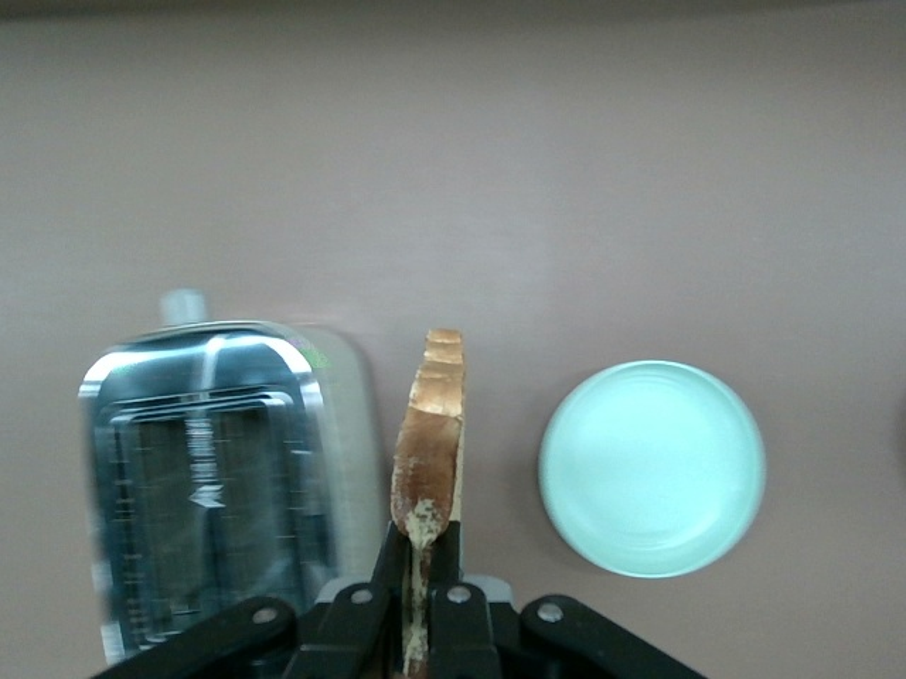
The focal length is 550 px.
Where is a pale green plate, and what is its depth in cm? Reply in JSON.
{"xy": [650, 467], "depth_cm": 51.4}
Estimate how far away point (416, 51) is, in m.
0.518
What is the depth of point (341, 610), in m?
0.112
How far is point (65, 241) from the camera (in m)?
0.525
